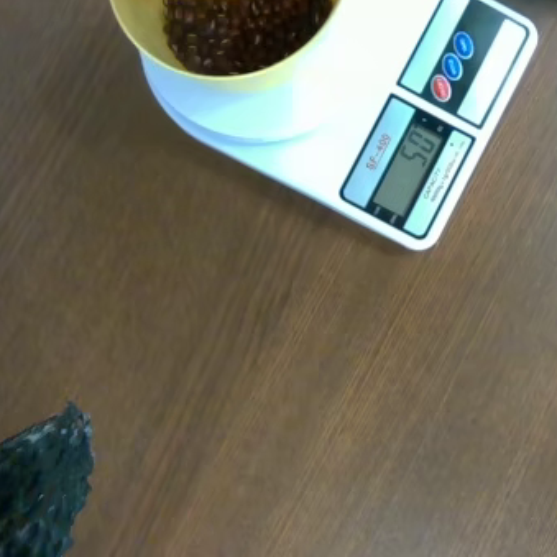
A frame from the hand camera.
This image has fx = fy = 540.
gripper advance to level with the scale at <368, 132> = 23.6 cm
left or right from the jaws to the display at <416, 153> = right
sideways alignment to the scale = 1.3 cm to the right
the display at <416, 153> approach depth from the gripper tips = 23.2 cm
